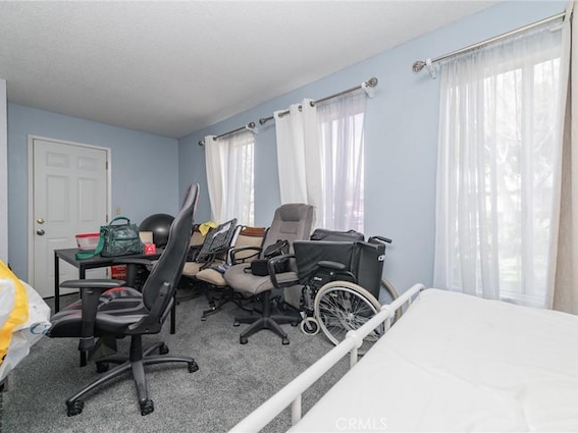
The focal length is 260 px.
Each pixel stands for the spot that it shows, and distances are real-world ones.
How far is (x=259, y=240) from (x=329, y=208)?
85 centimetres

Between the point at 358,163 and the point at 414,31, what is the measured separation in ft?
3.42

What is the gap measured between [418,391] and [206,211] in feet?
12.8

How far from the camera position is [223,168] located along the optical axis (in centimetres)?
373

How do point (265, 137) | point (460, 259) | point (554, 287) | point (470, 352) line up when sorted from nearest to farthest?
point (470, 352) < point (554, 287) < point (460, 259) < point (265, 137)

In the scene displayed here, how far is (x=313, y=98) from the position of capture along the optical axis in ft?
8.90

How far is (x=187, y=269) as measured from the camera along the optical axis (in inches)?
109

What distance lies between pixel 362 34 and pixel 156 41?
1.58 meters

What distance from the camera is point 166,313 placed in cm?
138

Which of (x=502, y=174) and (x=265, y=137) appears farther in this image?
(x=265, y=137)

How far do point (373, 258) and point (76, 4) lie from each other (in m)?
2.54

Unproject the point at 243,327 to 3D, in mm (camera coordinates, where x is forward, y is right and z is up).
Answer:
(2337, -405, -985)

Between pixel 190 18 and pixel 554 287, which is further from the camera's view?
pixel 190 18

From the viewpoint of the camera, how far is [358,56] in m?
2.29

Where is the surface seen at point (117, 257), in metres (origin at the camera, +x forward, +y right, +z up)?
(1.98, -1.28, -0.31)

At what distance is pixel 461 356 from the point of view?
30.2 inches

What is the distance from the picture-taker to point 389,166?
220 centimetres

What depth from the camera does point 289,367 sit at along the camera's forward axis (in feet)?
5.61

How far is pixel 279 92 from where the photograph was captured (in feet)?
9.71

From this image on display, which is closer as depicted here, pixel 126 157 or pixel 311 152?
pixel 311 152

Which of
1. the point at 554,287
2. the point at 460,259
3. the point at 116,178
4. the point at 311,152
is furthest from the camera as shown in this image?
the point at 116,178

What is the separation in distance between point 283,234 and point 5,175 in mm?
2754

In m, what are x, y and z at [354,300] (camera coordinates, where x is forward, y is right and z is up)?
(1.87, 0.46, -0.59)
